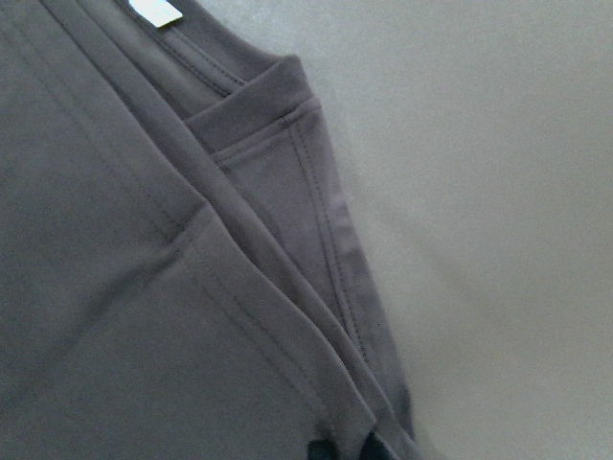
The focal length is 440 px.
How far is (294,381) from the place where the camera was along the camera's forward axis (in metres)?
0.157

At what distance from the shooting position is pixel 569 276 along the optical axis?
163mm

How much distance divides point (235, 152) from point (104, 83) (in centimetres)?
5.9

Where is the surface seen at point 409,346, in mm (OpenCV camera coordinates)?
(37, 43, 162)

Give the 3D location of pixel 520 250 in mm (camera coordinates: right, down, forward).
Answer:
(79, 8, 165)

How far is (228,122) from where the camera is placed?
0.561 ft

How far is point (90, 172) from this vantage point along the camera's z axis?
6.72 inches

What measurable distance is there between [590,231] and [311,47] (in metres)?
0.128

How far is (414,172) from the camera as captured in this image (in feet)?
0.556

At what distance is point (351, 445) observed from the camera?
0.152m

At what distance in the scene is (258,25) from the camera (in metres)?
0.178

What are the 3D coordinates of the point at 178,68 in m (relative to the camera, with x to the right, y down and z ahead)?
(-0.051, -0.063, 0.174)

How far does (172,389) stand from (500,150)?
15.1 centimetres

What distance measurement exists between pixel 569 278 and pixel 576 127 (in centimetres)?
5.8

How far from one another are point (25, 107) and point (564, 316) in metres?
0.221

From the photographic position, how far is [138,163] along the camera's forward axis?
17.0 cm

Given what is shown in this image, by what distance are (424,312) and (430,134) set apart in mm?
68

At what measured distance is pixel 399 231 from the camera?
16.7 centimetres
